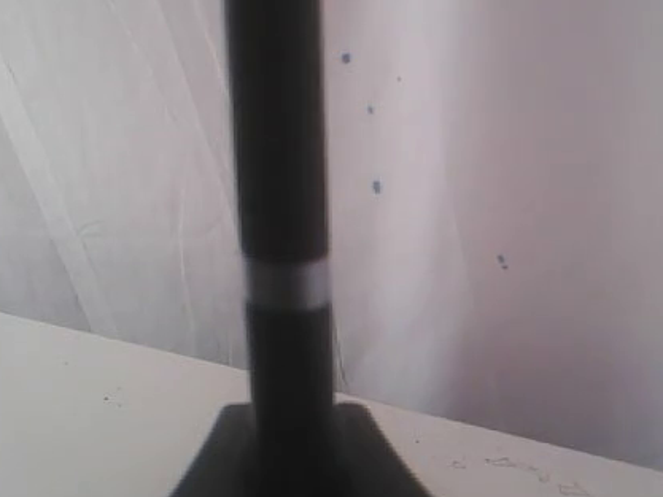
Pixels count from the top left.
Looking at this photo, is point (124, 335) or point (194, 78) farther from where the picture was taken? Point (124, 335).
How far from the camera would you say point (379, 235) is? 65.9 cm.
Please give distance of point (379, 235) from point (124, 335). 47.5 cm.
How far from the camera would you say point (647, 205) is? 51.5 cm.
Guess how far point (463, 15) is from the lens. 52.4 cm.
